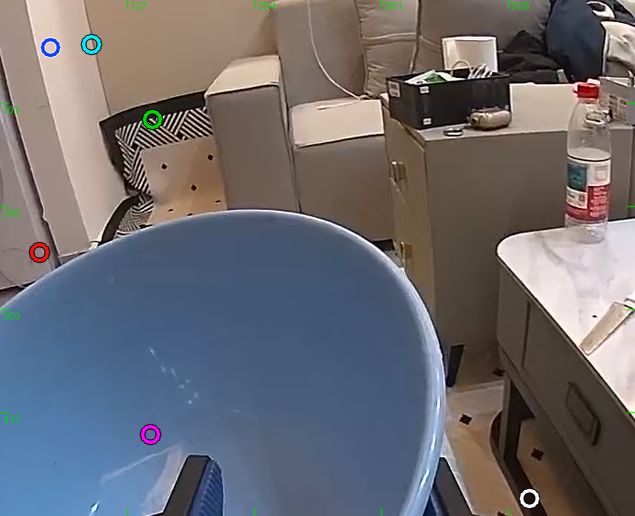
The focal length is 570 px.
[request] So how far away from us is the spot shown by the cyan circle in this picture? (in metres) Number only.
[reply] 1.95
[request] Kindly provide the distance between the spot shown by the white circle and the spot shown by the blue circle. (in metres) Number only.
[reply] 1.80
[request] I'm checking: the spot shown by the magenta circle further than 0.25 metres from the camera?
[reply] no
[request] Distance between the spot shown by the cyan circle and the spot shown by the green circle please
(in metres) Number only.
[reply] 0.40
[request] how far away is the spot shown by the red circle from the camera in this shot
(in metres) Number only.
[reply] 1.71
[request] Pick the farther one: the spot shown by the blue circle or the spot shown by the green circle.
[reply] spot shown by the green circle
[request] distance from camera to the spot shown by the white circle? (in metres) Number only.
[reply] 0.77
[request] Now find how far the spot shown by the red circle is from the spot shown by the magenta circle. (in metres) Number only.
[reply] 1.76
